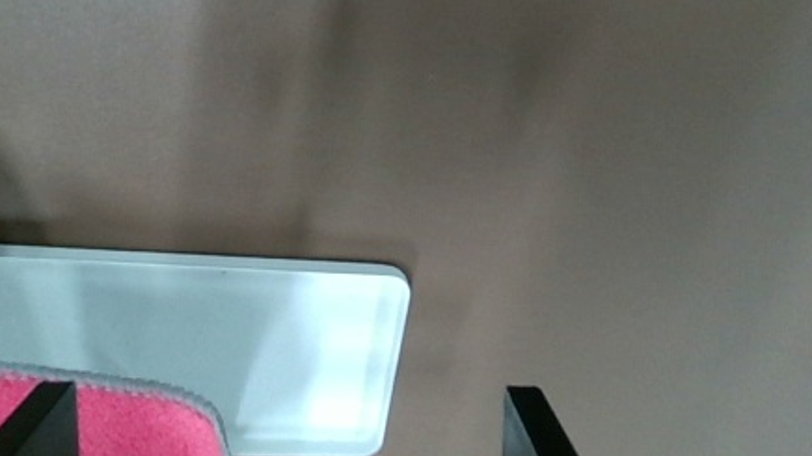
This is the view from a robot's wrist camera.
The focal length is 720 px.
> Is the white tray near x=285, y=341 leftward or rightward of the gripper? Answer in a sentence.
Relative to the end effector, the white tray falls on the left.
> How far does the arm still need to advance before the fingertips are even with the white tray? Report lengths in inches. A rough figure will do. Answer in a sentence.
Only counting the approach direction, the white tray is forward of the fingertip plane by 6 inches.
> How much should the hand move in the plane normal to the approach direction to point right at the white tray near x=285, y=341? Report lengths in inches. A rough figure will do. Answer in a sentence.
The sideways and vertical offset from the gripper's axis to the white tray near x=285, y=341 is 1 inch left and 2 inches down.
